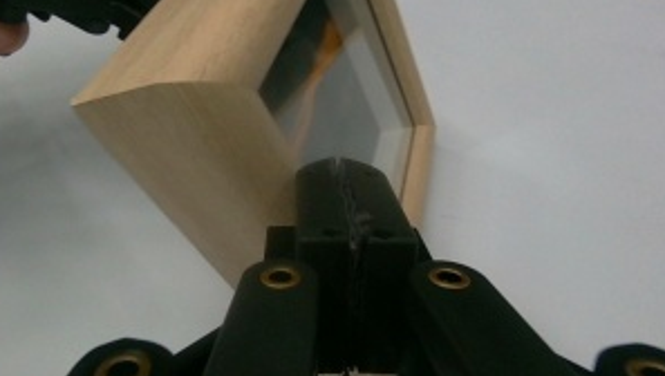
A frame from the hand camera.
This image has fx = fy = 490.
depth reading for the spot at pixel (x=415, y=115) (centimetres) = 21.0
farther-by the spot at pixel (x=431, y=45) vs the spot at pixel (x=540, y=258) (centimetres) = 9.0
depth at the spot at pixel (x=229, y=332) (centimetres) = 6.0
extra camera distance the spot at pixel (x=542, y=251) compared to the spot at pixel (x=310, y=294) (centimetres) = 13.0
